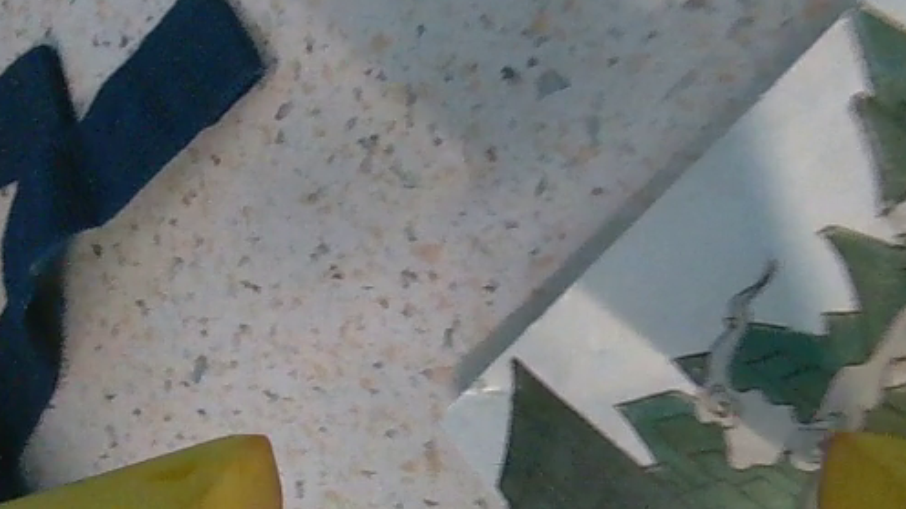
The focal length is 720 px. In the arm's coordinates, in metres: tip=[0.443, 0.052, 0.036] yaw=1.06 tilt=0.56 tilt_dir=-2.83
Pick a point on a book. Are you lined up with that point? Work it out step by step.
Book: at (810, 309)
Spot straight below the gripper: (603, 415)
Offset right in the picture ≈ 0.030 m
Offset up in the picture ≈ 0.019 m
Picture right, in the arm's axes = (cos(yaw), sin(yaw)) = (cos(1.06), sin(1.06)) = (0.489, 0.872)
Picture up, in the arm's axes = (-sin(yaw), cos(yaw)) = (-0.872, 0.489)
Move = offset right * picture right + offset up * picture up = 0.030 * (0.489, 0.872) + 0.019 * (-0.872, 0.489) = (-0.002, 0.035) m
Target = tip + move = (0.443, 0.052) + (-0.002, 0.035) = (0.441, 0.087) m
Distance to move = sqrt((-0.002)^2 + 0.035^2) = 0.035 m
Lined up (within 0.02 m)? 0.035 >= 0.02, so no
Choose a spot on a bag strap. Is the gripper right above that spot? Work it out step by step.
Bag strap: at (79, 163)
Spot straight below the gripper: (603, 415)
Offset right in the picture ≈ -0.113 m
Offset up in the picture ≈ 0.040 m
Picture right, in the arm's axes = (cos(yaw), sin(yaw)) = (cos(1.06), sin(1.06)) = (0.489, 0.872)
Picture up, in the arm's axes = (-sin(yaw), cos(yaw)) = (-0.872, 0.489)
Move = offset right * picture right + offset up * picture up = -0.113 * (0.489, 0.872) + 0.040 * (-0.872, 0.489) = (-0.090, -0.079) m
Target = tip + move = (0.443, 0.052) + (-0.090, -0.079) = (0.353, -0.027) m
Distance to move = sqrt((-0.090)^2 + (-0.079)^2) = 0.120 m
Lined up (within 0.02 m)? 0.120 >= 0.02, so no
